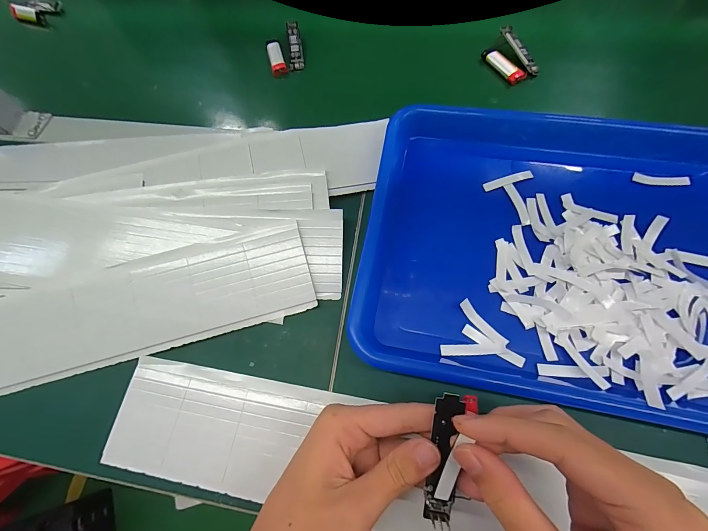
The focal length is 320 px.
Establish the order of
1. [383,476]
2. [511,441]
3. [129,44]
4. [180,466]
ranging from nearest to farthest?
[511,441] → [383,476] → [180,466] → [129,44]

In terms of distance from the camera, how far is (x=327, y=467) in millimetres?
183

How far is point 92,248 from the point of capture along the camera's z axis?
0.28 meters

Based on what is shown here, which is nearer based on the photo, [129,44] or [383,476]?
[383,476]

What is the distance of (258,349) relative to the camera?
0.27 meters

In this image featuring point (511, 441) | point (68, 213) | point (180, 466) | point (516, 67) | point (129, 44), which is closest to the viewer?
point (511, 441)

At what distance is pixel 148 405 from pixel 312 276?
16.5 centimetres

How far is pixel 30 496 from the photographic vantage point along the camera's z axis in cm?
84.2

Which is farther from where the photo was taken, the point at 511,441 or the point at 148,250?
the point at 148,250

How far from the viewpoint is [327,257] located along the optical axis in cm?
28.2

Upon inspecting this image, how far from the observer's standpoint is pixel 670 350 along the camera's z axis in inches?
9.18

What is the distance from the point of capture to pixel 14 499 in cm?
83.3

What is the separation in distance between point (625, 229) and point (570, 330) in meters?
0.10

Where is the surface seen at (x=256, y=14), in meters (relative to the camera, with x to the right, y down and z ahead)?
(-0.271, -0.696, 0.891)

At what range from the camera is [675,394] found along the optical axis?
0.22 m

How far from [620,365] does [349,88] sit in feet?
3.73

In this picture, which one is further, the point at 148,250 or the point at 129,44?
the point at 129,44

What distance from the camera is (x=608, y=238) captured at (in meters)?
0.26

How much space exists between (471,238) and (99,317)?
0.33 metres

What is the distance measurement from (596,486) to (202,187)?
0.33 metres

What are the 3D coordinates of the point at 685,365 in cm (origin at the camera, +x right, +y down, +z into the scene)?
(23.8, 7.2, 23.1)

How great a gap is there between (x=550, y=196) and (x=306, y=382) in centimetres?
26.9

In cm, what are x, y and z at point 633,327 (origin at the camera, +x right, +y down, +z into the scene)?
(20.6, 4.6, 23.7)
